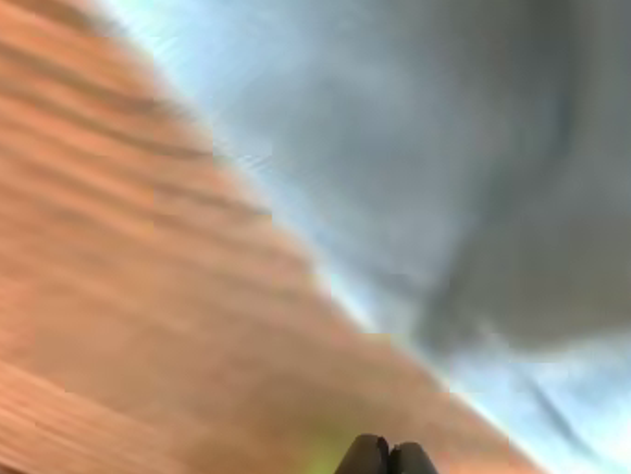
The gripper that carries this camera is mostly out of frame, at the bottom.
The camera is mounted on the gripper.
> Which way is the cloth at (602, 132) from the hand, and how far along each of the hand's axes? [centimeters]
2.6cm right, 5.4cm up, 0.1cm forward
